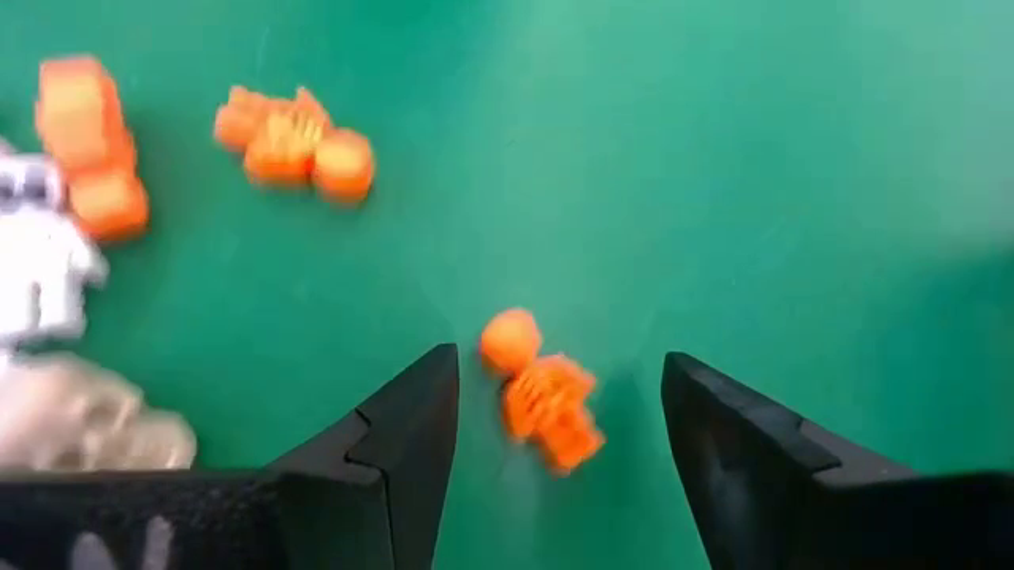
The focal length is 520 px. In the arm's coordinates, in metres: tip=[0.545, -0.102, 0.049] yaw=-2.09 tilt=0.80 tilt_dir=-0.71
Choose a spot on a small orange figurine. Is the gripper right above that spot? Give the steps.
Small orange figurine: at (541, 395)
Going straight down, the gripper lands at: (550, 381)
Gap right in the picture: about -0.003 m
Gap up in the picture: about -0.003 m
Picture right, in the arm's axes = (cos(yaw), sin(yaw)) = (cos(-2.09), sin(-2.09)) = (-0.496, -0.868)
Picture up, in the arm's axes = (-sin(yaw), cos(yaw)) = (0.868, -0.496)
Move = gap right * picture right + gap up * picture up = -0.003 * (-0.496, -0.868) + (-0.003) * (0.868, -0.496) = (-0.001, 0.004) m
New position = tip + move = (0.545, -0.102) + (-0.001, 0.004) = (0.544, -0.098) m
Distance to move = sqrt((-0.001)^2 + 0.004^2) = 0.004 m
Lined up (within 0.02 m)? 0.004 < 0.02, so yes
